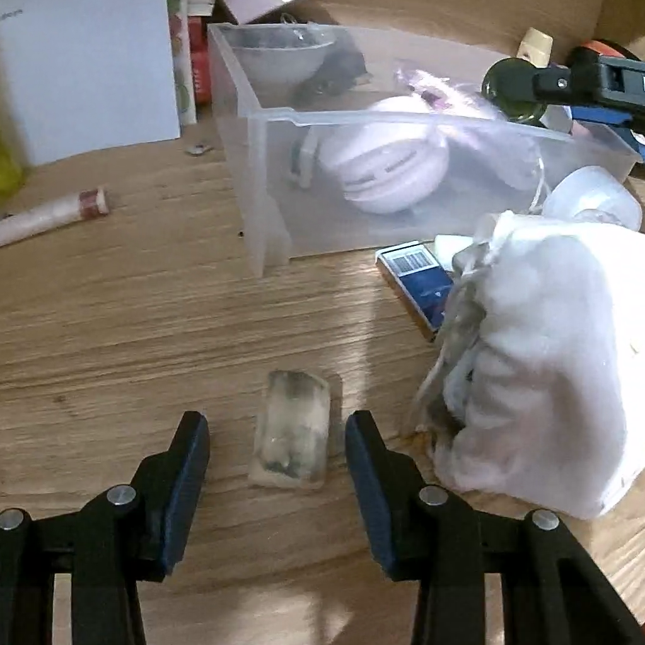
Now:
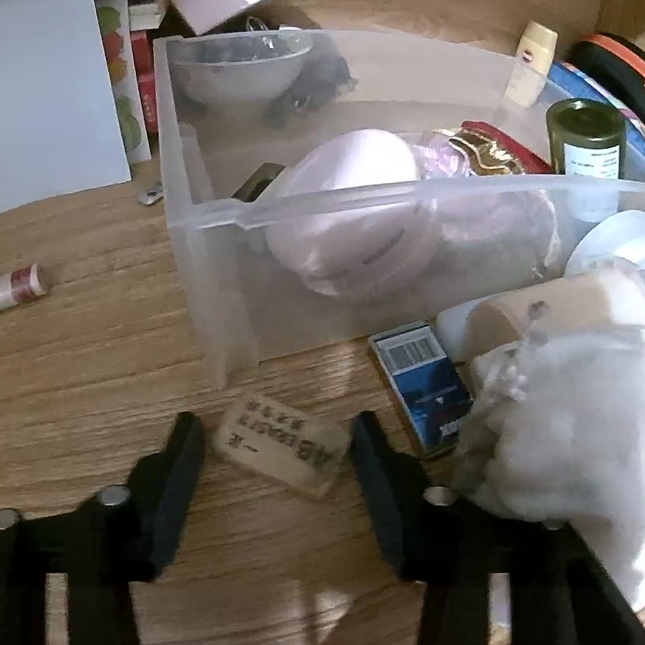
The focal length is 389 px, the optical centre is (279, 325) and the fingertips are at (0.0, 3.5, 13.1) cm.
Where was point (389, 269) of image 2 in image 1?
[405, 179]
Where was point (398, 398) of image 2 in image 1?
[404, 291]
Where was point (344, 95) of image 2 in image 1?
[361, 85]
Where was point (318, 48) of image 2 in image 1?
[340, 42]
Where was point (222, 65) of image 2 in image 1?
[260, 50]
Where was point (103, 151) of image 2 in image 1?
[159, 111]
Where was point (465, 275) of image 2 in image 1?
[461, 205]
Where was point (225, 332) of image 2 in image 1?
[267, 226]
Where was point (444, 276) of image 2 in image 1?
[443, 205]
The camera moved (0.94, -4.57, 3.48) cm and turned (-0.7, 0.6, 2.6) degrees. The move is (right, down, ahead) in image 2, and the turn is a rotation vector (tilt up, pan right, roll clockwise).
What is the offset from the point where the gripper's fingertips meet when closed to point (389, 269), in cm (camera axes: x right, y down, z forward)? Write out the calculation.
Match in image 1: (405, 179)
Lens distortion: too large to triangulate
Depth ≈ 11.3 cm
Right of the camera = (x - centre x) × depth / focal length = (389 - 279) × 11.3 / 389 = 3.2 cm
Down from the camera = (y - centre y) × depth / focal length = (269 - 325) × 11.3 / 389 = -1.6 cm
From the fingertips = (right, down, depth) - fingertips = (3.2, -1.6, 11.3) - (0.0, 3.5, 13.1) = (3.2, -5.1, -1.8) cm
If I closed now, would that point be between the fingertips? no
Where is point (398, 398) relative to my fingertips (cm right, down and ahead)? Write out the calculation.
Match in image 1: (404, 291)
Lens distortion: small
Corrected for the turn = (404, 291) rotated by (0.7, -0.6, -2.6) degrees = (398, 281)
Shift in y = 281 - 398 = -117 px
Pixels from centre = 281 - 325 = -44 px
Depth = (focal length × move down - pixels from centre × move ahead) / shift = (389 × (-4.57) - (-44) × 3.48) / (-117) = (-1777.73 - (-153.12)) / (-117) = -1624.61 / (-117) = 13.9 cm
Right of the camera ≈ 4.5 cm
Down from the camera ≈ 2.7 cm
From the fingertips = (right, down, depth) - fingertips = (4.5, 2.7, 13.9) - (0.0, 3.5, 13.1) = (4.5, -0.8, 0.8) cm
If I closed now, would that point be between the fingertips? maybe
